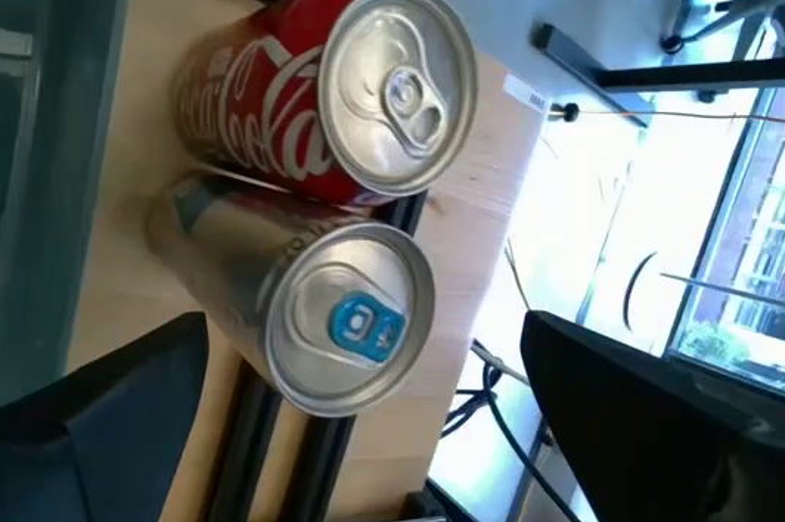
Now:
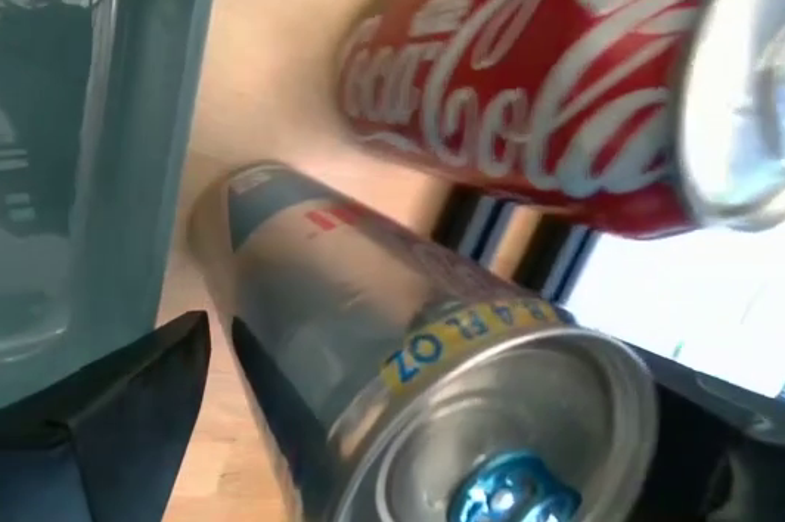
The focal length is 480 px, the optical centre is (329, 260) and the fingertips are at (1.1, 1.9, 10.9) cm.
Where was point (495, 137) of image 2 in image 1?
[254, 146]
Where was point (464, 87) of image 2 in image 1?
[233, 113]
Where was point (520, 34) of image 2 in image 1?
[249, 77]
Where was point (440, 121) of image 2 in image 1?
[229, 137]
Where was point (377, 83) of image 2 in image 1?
[195, 112]
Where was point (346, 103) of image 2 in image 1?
[183, 128]
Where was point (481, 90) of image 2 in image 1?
[239, 114]
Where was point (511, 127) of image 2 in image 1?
[257, 138]
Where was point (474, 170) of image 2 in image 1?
[255, 169]
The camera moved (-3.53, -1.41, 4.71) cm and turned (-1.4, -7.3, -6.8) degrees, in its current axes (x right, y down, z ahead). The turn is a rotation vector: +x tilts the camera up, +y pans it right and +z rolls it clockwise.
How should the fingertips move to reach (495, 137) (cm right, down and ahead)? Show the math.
Same point in image 1: (254, 146)
Lens distortion: small
With the camera's turn undone = (254, 146) rotated by (1.4, 7.3, 6.8) degrees = (330, 130)
Parallax in x = 330 - 495 = -165 px
Pixels from centre = 330 - 329 = 1 px
Depth = (focal length · move right - pixels from centre · move ahead) / parallax = (480 · (-3.53) - 1 · 4.71) / (-165) = (-1694.4 - 4.71) / (-165) = -1699.11 / (-165) = 10.3 cm
Right of the camera = (x - centre x) · depth / focal length = (495 - 329) · 10.3 / 480 = 3.6 cm
Down from the camera = (y - centre y) · depth / focal length = (137 - 260) · 10.3 / 480 = -2.6 cm
From the fingertips = (right, down, depth) - fingertips = (3.6, -2.6, 10.3) - (1.1, 1.9, 10.9) = (2.5, -4.5, -0.6) cm
Is that point where the fingertips would close? no
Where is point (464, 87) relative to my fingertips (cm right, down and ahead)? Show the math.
Same point in image 1: (233, 113)
Lens distortion: small
With the camera's turn undone = (233, 113) rotated by (1.4, 7.3, 6.8) degrees = (313, 96)
Parallax in x = 313 - 464 = -151 px
Pixels from centre = 313 - 329 = -16 px
Depth = (focal length · move right - pixels from centre · move ahead) / parallax = (480 · (-3.53) - (-16) · 4.71) / (-151) = (-1694.4 - (-75.36)) / (-151) = -1619.04 / (-151) = 10.7 cm
Right of the camera = (x - centre x) · depth / focal length = (464 - 329) · 10.7 / 480 = 3.0 cm
Down from the camera = (y - centre y) · depth / focal length = (87 - 260) · 10.7 / 480 = -3.9 cm
From the fingertips = (right, down, depth) - fingertips = (3.0, -3.9, 10.7) - (1.1, 1.9, 10.9) = (1.9, -5.8, -0.2) cm
Is that point where the fingertips would close? no
